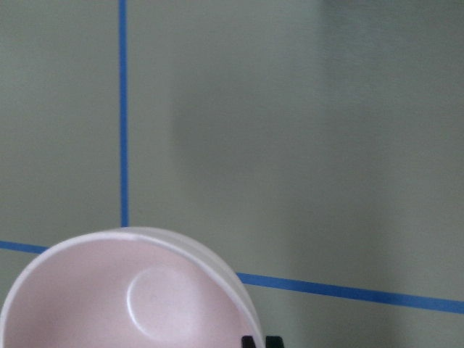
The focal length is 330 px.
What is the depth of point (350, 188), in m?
0.29
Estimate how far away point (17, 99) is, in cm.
40.6
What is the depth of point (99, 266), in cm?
19.1
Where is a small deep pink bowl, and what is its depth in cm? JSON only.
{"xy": [129, 286], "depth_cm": 20.7}
